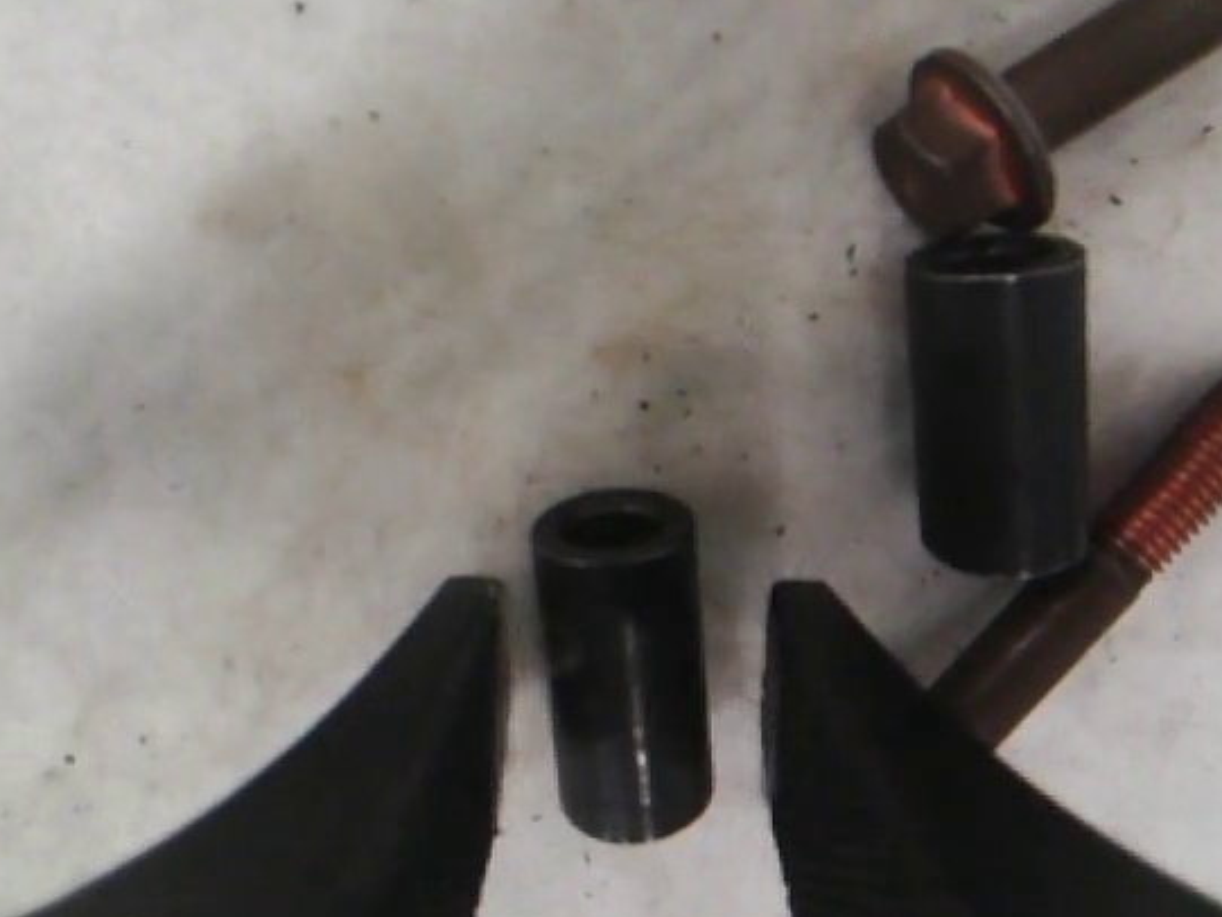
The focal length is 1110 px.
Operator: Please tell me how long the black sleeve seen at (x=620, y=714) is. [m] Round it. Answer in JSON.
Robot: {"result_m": 0.04}
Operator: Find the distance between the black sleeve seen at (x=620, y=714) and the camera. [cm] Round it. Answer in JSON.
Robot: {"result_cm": 12}
